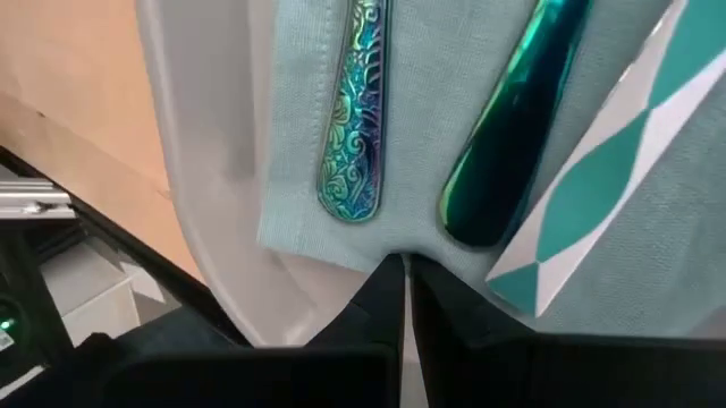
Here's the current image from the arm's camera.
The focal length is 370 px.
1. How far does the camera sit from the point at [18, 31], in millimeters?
159 mm.
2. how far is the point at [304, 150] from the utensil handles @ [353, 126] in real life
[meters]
0.020 m.
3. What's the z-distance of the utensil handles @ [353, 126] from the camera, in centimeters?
8.9 cm.
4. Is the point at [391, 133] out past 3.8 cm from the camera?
Yes.
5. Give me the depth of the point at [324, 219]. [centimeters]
10.9 cm.
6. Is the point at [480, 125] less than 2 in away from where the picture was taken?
No.
